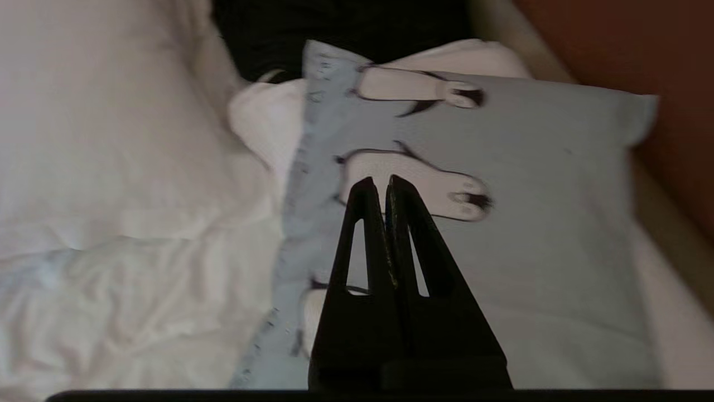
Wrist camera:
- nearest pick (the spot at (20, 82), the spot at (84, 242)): the spot at (20, 82)
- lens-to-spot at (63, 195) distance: 42.9 cm
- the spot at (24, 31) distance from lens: 42.0 cm
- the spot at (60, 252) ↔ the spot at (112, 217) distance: 9.5 cm
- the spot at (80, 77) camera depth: 43.4 cm
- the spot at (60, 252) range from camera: 47.9 cm
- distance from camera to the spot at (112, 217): 46.5 cm
